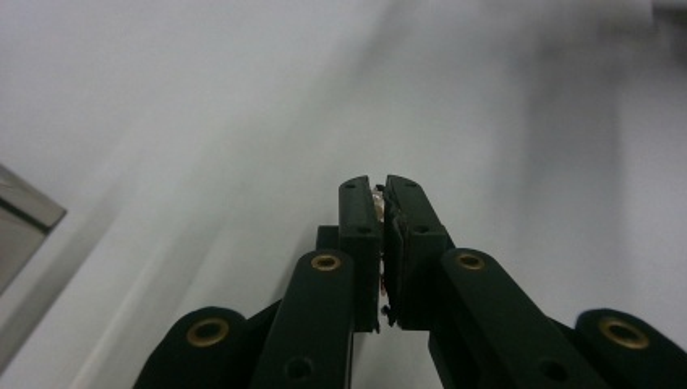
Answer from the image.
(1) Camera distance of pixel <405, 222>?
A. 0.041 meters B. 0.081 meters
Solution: B
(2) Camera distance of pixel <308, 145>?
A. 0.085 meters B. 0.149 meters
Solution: B
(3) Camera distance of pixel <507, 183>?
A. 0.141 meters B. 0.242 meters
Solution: A
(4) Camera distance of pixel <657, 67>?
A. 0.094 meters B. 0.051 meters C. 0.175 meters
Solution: C
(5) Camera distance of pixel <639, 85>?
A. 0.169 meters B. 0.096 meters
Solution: A
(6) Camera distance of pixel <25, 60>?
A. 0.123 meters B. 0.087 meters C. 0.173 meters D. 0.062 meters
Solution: C
